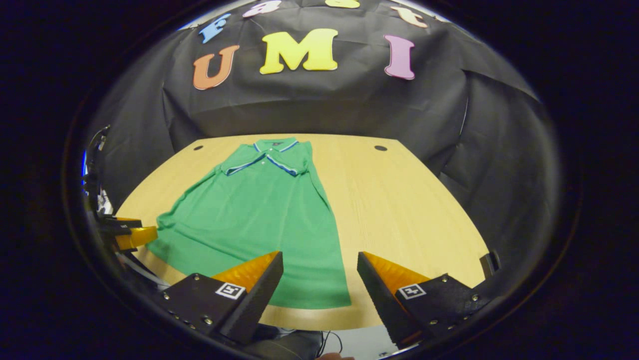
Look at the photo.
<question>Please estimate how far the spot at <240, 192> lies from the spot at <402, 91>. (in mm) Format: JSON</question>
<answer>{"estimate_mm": 790}</answer>
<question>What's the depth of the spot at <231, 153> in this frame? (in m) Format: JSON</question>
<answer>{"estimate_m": 0.55}</answer>
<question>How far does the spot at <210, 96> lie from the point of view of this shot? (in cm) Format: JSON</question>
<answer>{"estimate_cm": 56}</answer>
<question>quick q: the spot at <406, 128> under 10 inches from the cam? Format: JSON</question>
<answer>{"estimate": false}</answer>
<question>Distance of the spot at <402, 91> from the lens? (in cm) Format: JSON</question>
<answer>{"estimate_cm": 55}</answer>
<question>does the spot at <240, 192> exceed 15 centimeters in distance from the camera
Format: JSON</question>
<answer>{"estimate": true}</answer>
